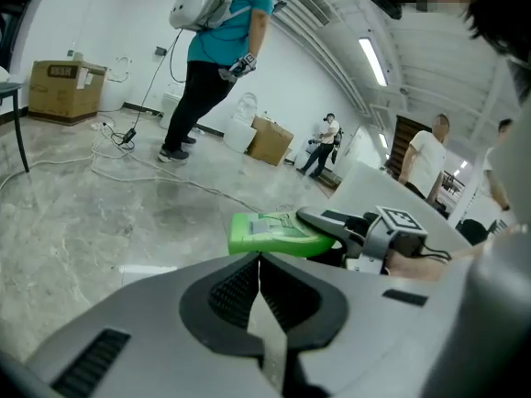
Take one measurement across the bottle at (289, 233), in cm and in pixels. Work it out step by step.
Actual size ~ 12.9 cm
Edges: (229, 230), (324, 235)
Size in the image = sqrt((324 - 229)**2 + (235 - 230)**2) = 95 px
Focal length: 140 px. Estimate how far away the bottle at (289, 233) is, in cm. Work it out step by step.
Distance = focal length * actual size / size in the image = 140 * 12.9 / 95 = 19.0 cm
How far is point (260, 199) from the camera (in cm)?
114.3
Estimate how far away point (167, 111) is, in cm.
150.2
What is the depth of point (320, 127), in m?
3.424
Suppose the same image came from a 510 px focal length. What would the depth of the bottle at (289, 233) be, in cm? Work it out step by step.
Distance = focal length * actual size / size in the image = 510 * 12.9 / 95 = 69.3 cm
